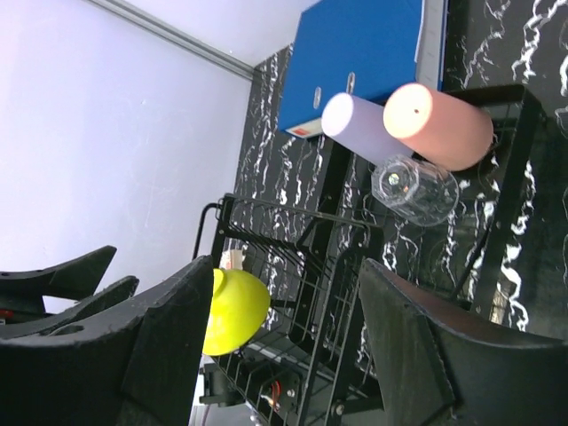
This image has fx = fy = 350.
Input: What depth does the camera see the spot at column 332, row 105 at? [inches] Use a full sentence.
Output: The spot at column 332, row 105 appears at a camera distance of 18.8 inches.
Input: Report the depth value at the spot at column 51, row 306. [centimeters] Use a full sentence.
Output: The depth of the spot at column 51, row 306 is 74.2 centimeters.
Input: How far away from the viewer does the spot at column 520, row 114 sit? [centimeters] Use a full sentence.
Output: The distance between the lens and the spot at column 520, row 114 is 37.0 centimeters.
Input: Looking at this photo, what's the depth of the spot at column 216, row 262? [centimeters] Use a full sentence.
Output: The z-distance from the camera to the spot at column 216, row 262 is 48.1 centimeters.
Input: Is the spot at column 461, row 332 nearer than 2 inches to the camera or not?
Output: no
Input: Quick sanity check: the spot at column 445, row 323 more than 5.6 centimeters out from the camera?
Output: yes
